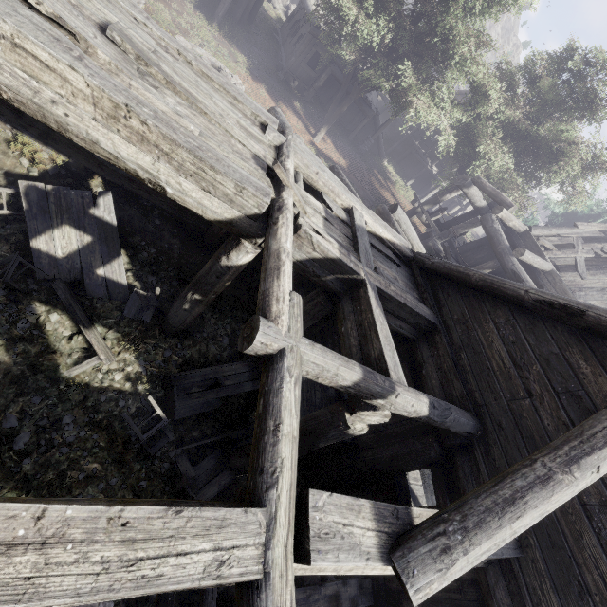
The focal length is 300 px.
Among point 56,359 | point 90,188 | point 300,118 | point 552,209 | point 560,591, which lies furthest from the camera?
point 552,209

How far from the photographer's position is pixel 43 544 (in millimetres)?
1464

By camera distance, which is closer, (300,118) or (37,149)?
(37,149)

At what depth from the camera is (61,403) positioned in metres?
5.46

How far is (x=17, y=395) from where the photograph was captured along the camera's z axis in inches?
203

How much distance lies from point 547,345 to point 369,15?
1573 cm

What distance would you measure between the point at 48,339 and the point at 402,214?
9.61 m

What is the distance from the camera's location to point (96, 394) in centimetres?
582

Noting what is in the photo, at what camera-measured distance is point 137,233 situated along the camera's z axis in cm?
722

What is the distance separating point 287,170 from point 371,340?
3226mm

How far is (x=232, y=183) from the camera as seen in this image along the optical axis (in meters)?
4.09

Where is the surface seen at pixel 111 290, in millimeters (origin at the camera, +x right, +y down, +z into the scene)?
(-4106, -274, 6488)

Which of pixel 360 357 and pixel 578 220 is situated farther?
pixel 578 220

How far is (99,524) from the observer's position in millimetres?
1625

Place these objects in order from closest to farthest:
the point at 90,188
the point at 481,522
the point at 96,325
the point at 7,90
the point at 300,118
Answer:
the point at 481,522
the point at 7,90
the point at 96,325
the point at 90,188
the point at 300,118

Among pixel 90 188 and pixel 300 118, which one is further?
pixel 300 118

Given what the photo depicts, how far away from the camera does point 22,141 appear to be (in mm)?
6188

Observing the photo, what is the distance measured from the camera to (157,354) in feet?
22.1

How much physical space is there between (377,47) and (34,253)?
16.8 meters

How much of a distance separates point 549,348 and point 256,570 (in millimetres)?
5584

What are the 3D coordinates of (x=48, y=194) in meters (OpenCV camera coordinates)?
(-4.88, -2.08, 5.82)

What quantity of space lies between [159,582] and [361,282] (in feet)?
15.3

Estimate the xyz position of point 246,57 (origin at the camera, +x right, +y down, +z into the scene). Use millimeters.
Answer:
(-3312, -14204, 17516)
